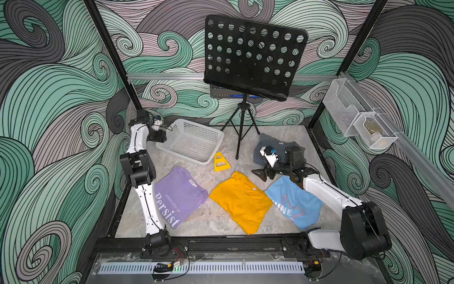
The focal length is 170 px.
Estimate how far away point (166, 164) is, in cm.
103.7
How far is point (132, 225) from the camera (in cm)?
81.9
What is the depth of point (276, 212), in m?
0.856
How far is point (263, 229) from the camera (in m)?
0.802
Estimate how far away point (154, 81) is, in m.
1.010
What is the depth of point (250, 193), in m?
0.907
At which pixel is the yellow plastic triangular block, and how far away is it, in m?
(221, 164), 1.026 m
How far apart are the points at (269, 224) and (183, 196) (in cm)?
44.8
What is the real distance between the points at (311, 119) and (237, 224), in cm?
89.9
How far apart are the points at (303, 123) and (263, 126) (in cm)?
30.1
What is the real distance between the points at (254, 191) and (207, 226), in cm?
29.4
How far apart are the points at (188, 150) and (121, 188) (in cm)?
42.4
